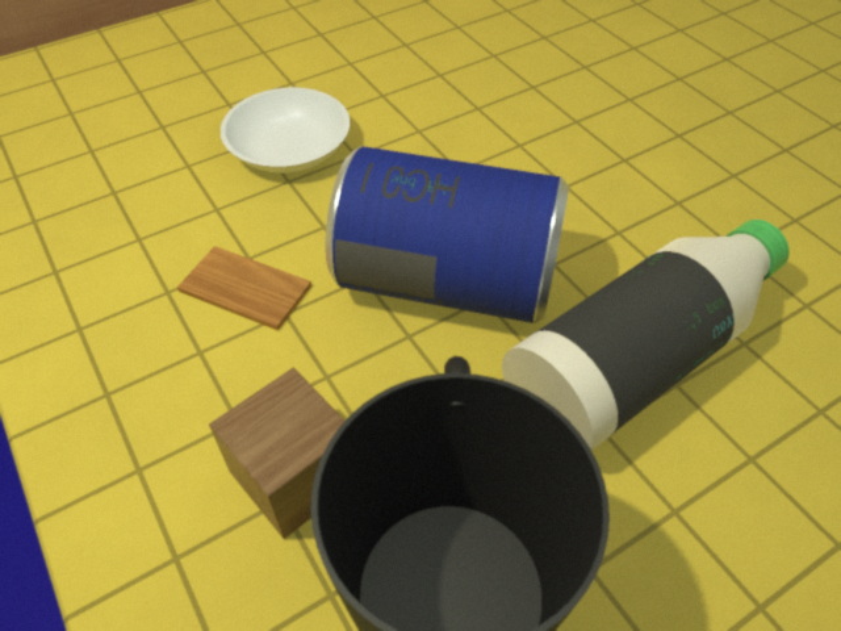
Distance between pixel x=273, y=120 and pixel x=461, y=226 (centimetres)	20.9
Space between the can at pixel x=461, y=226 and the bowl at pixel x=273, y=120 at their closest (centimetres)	4.9
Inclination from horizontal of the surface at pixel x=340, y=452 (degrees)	86
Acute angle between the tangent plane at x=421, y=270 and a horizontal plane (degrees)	76
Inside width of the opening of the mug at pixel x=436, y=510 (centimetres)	8.6
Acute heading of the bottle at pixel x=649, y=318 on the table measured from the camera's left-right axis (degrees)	38
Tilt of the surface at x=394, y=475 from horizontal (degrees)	85
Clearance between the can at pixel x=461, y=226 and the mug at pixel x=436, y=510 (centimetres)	6.0
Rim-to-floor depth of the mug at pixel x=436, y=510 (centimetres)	8.7
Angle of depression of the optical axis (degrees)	51
